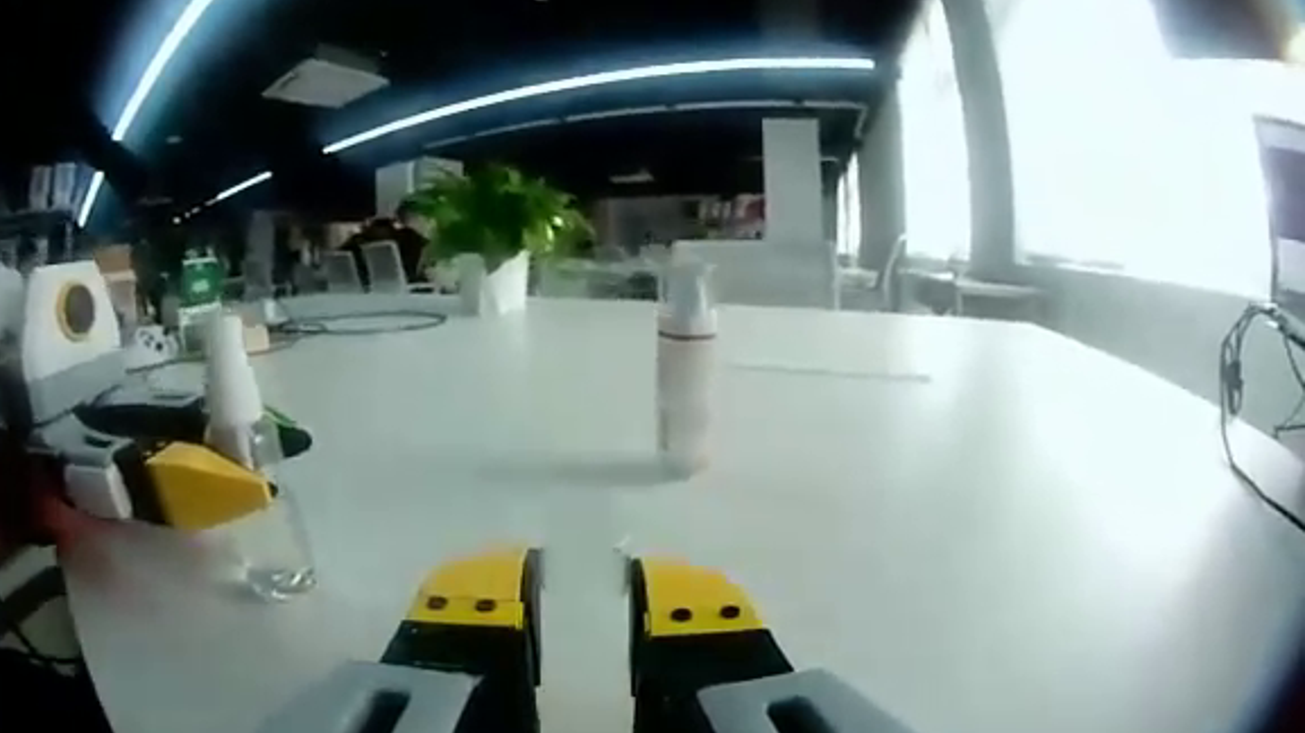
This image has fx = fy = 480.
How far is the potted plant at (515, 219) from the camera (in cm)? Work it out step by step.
Actual size ≈ 25.0 cm
Edges: (454, 260), (557, 191)
Size in the image = √((557 − 454)² + (260 − 191)²) = 124 px
Distance from the camera = focal length × actual size ÷ size in the image = 480 × 25.0 ÷ 124 = 96.8 cm
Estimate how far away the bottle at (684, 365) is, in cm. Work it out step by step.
Actual size ≈ 3.2 cm
Edges: (660, 365), (716, 367)
Size in the image = √((716 − 660)² + (367 − 365)²) = 56 px
Distance from the camera = focal length × actual size ÷ size in the image = 480 × 3.2 ÷ 56 = 27.4 cm
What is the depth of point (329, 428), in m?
0.32
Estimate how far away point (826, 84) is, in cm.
380.7
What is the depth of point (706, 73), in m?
3.85
